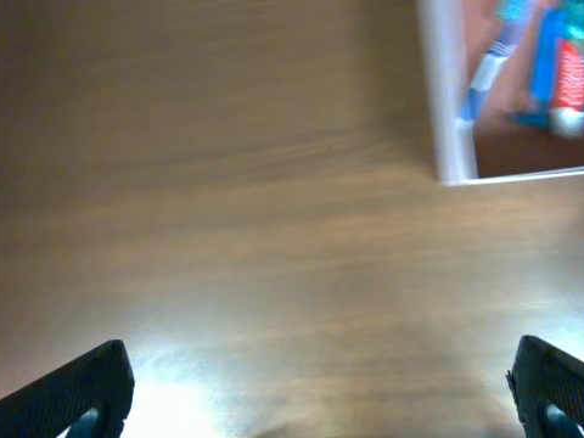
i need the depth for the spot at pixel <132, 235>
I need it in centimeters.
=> 45.8 centimeters
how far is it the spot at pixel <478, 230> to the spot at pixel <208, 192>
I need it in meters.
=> 0.290 meters
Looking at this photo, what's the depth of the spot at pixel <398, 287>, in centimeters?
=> 41.0 centimeters
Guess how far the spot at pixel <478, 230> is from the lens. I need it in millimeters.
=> 393 millimeters
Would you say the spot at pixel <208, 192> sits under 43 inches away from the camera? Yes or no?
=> Yes
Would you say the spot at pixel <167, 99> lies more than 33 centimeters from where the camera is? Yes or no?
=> Yes
